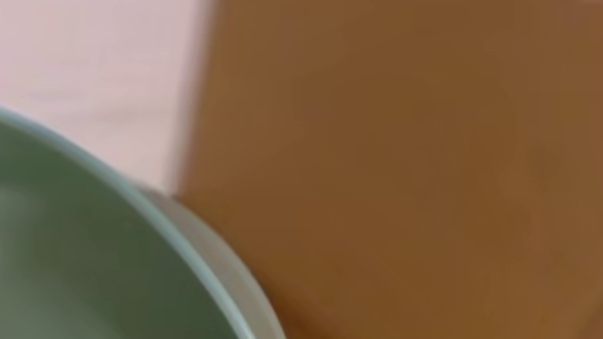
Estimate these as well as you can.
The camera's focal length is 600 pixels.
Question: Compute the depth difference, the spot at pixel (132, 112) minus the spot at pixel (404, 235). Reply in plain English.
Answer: It's 107 mm farther away.

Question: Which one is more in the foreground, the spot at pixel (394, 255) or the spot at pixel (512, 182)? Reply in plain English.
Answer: the spot at pixel (512, 182)

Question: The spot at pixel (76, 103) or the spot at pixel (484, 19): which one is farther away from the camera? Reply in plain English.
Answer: The spot at pixel (76, 103) is deeper.

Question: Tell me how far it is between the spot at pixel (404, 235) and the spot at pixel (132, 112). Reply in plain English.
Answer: Somewhere around 287 mm.

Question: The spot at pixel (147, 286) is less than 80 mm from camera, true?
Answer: no

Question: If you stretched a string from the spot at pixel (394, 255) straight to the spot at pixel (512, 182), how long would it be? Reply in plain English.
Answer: I'd say 116 mm.

